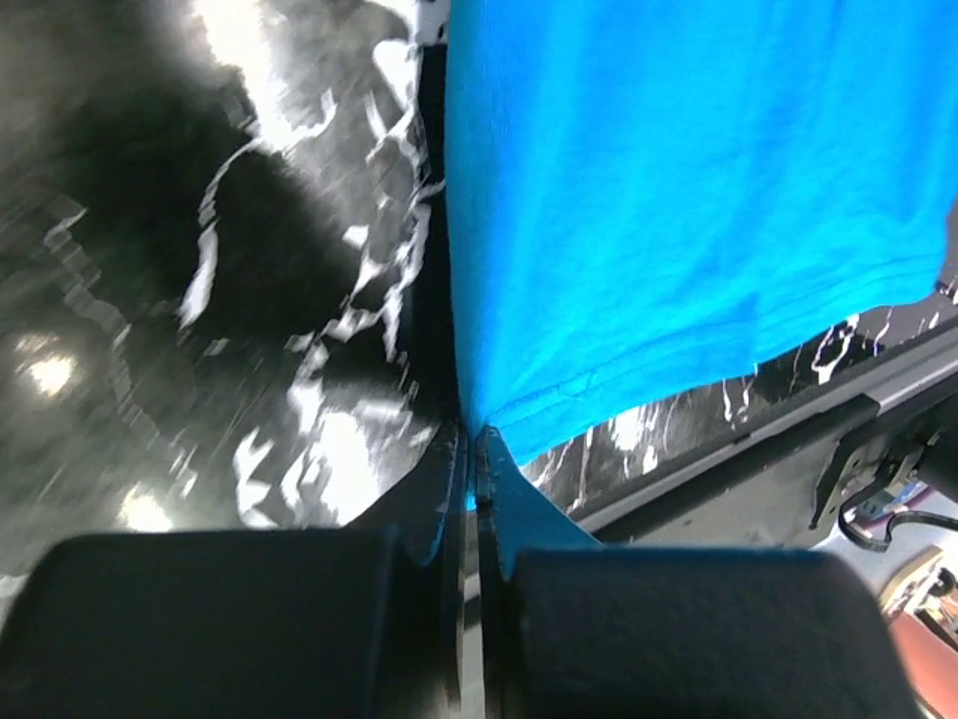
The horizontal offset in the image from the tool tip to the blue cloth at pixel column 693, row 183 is 6 cm right.
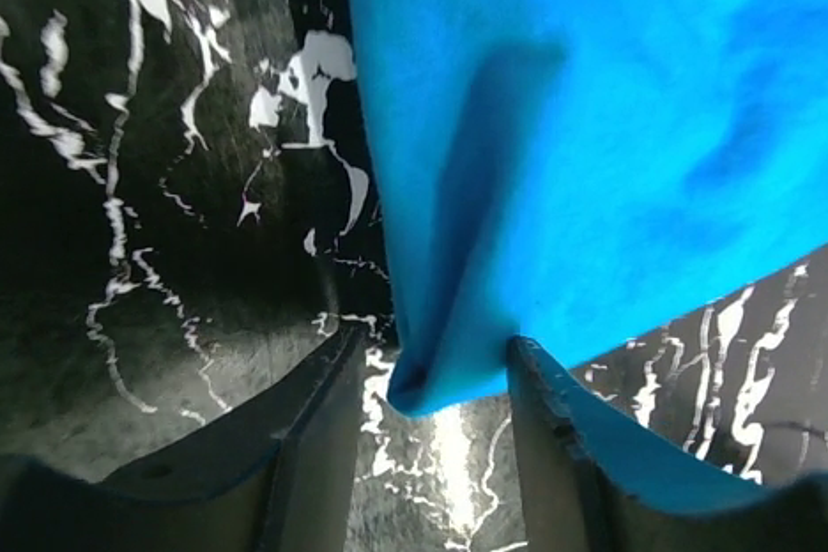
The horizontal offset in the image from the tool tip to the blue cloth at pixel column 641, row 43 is 5 cm right.
